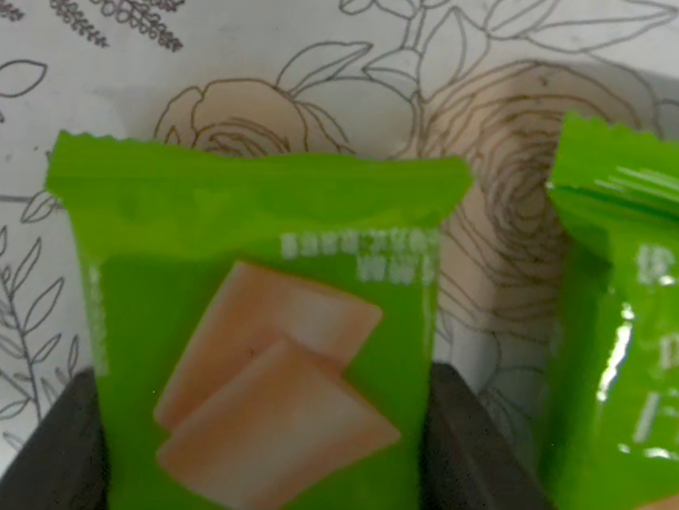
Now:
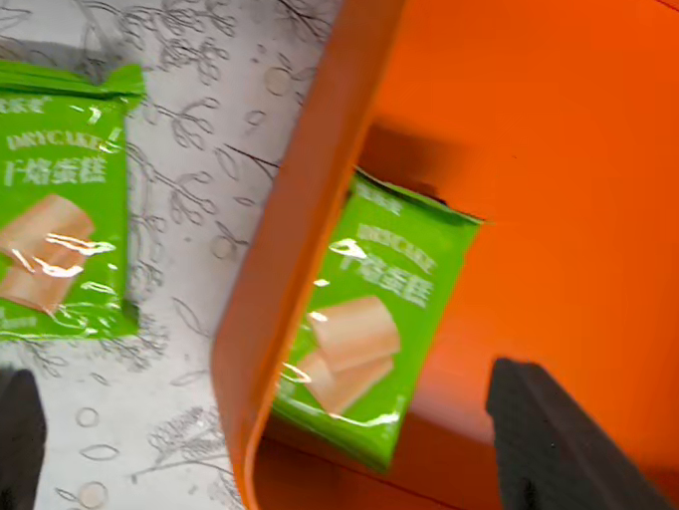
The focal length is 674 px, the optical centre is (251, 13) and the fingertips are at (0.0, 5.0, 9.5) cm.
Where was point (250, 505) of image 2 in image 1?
out of view
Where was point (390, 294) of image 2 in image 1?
out of view
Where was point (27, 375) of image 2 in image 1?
out of view
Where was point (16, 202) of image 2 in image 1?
[648, 478]
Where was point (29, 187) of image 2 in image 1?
out of view
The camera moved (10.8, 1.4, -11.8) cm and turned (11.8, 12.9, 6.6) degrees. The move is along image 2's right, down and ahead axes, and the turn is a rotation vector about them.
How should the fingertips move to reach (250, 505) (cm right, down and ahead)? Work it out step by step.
Same point in image 1: out of view, so can't triangulate
Depth: about 16.3 cm
Right of the camera: about 0.0 cm
Down from the camera: about 11.2 cm
Offset = (right, down, depth) - fingertips = (0.0, 11.2, 16.3) - (0.0, 5.0, 9.5) = (0.0, 6.2, 6.8) cm
Between the fingers? no
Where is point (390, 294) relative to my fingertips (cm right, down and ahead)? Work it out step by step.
Same point in image 1: out of view, so can't triangulate
Depth: about 20.0 cm
Right of the camera: about 4.1 cm
Down from the camera: about 7.8 cm
Offset = (right, down, depth) - fingertips = (4.1, 7.8, 20.0) - (0.0, 5.0, 9.5) = (4.1, 2.8, 10.5) cm
Between the fingers? no
